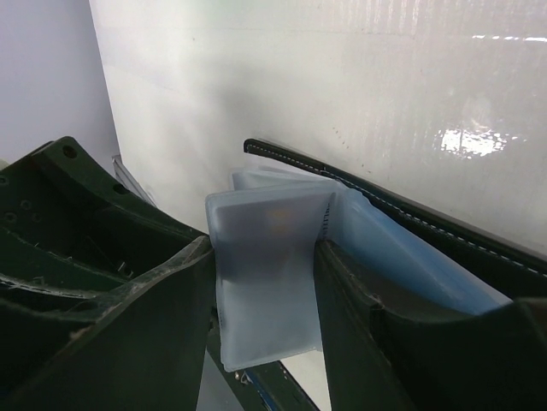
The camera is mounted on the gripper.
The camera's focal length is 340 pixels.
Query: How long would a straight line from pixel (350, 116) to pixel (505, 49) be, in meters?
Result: About 0.054 m, straight-line.
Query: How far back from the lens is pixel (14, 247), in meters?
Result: Estimated at 0.141 m.
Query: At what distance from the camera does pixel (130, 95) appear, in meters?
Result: Estimated at 0.406 m.
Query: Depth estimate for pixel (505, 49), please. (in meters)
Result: It's roughly 0.082 m from the lens.
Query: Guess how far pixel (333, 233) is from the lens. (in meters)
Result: It's about 0.142 m away.
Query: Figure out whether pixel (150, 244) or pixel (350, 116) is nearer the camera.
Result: Looks like pixel (350, 116).
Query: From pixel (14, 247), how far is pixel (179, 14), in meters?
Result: Estimated: 0.181 m.
